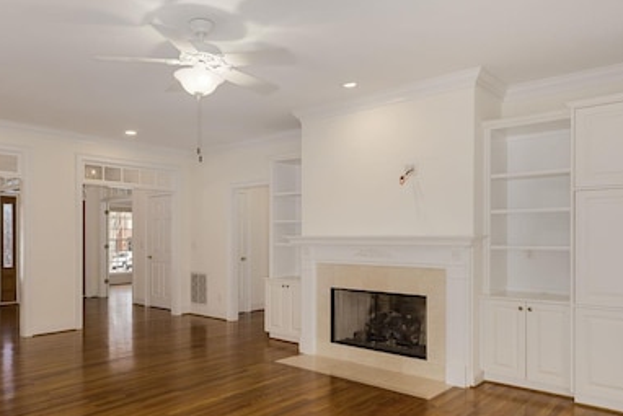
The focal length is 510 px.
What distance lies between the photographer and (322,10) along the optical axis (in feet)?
10.9

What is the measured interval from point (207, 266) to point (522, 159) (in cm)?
497

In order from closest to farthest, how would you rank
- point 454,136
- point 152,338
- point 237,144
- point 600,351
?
point 600,351, point 454,136, point 152,338, point 237,144

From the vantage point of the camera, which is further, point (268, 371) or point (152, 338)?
point (152, 338)

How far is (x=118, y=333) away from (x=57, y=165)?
7.90ft

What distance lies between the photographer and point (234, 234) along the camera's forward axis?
7835 millimetres

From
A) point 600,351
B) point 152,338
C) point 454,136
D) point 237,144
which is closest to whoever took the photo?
point 600,351

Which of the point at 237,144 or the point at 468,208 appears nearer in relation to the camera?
the point at 468,208

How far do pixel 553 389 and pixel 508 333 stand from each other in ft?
1.80

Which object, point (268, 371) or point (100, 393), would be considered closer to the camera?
point (100, 393)

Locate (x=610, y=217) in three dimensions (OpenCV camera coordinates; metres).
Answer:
(2.23, 0.09, 4.03)

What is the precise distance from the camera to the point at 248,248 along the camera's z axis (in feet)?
28.3

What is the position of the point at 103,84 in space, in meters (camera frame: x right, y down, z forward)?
(-1.94, -1.14, 4.65)

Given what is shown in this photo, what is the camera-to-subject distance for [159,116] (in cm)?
594

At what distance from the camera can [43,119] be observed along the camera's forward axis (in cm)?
601

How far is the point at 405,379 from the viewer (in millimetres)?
4649

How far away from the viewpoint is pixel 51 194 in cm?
653

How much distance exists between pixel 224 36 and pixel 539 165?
3.15 m

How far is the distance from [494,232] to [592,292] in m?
1.06

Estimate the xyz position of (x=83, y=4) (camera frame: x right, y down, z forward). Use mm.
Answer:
(-1399, -1242, 3088)

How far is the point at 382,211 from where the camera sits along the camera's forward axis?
5150 millimetres

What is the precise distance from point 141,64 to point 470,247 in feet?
10.5

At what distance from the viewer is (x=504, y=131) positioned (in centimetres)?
496
